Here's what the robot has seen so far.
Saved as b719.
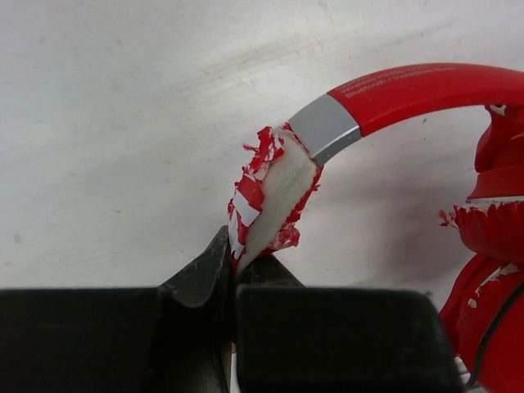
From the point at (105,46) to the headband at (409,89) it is 169 millimeters.
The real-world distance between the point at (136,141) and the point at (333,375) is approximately 192 millimeters.
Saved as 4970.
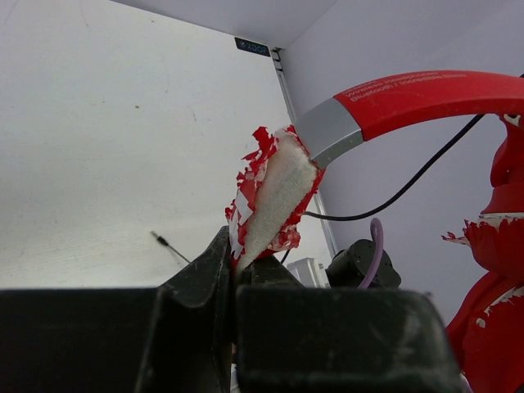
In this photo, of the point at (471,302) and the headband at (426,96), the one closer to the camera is the headband at (426,96).
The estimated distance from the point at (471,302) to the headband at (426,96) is 111 millimeters.
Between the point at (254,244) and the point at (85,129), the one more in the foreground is the point at (254,244).
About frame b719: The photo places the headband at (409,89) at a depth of 84 millimeters.
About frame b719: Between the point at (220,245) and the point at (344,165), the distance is 122 millimeters.
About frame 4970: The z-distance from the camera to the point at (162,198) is 547 millimeters.
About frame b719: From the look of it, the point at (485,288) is 140 millimeters from the camera.
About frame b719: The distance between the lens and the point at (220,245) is 118 millimeters.
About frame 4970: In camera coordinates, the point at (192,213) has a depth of 573 millimeters.
